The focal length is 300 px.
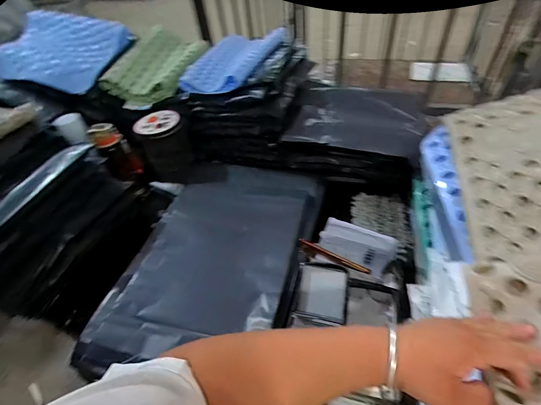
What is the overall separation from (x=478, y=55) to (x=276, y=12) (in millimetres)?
1471

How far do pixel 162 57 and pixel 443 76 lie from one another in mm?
2047

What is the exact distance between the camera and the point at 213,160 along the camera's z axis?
3.411ft

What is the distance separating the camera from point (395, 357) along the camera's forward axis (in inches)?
11.91

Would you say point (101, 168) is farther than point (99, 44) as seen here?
No

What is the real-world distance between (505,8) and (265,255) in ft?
7.247

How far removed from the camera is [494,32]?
6.382 ft

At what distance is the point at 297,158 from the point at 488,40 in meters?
1.988

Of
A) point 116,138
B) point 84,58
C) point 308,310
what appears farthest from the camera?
point 84,58

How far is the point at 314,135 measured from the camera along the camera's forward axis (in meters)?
0.836

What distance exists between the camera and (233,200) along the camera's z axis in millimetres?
927

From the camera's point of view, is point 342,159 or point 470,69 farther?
point 470,69

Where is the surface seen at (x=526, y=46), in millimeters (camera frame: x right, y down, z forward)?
(1412, -861, 1674)

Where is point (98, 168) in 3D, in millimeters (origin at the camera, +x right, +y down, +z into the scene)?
(-486, -96, 861)

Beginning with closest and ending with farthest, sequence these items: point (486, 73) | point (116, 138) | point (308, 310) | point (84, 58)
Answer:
point (308, 310) → point (116, 138) → point (84, 58) → point (486, 73)

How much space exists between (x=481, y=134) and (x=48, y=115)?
1.168 m

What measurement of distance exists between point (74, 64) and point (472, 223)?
1203mm

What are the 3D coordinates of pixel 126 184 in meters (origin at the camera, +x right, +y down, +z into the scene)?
(-0.412, -0.053, 0.871)

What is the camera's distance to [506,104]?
1.887ft

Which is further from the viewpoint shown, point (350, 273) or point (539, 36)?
point (539, 36)

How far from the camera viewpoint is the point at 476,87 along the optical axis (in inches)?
84.79

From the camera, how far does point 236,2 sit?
148.5cm

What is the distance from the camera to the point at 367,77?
7.524 feet
